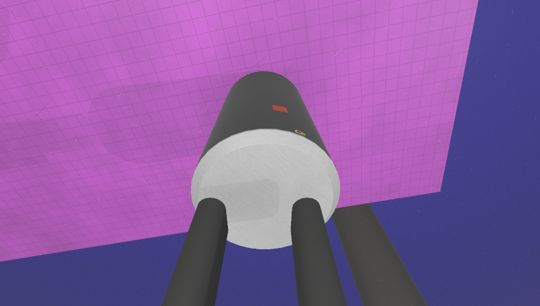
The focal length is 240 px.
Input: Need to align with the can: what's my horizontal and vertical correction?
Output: Right: 0.1 inches, then up: 0.6 inches.
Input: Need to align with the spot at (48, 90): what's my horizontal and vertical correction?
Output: Left: 6.9 inches, then up: 0.5 inches.
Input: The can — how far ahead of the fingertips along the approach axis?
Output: ~0.5 inches.
